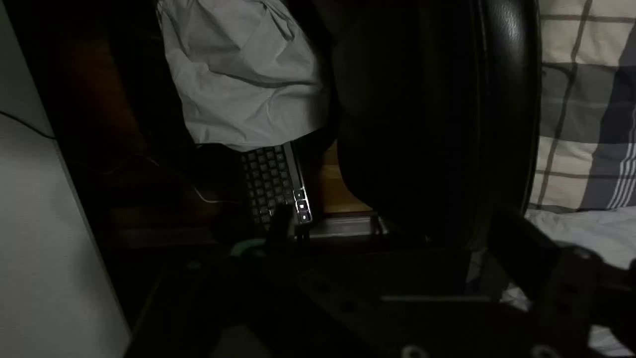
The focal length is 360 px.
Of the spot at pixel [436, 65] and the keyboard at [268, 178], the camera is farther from the keyboard at [268, 178].
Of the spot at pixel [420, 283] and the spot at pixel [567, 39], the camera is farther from the spot at pixel [420, 283].
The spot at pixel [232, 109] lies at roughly 751 millimeters from the camera.
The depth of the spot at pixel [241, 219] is 782 millimeters.
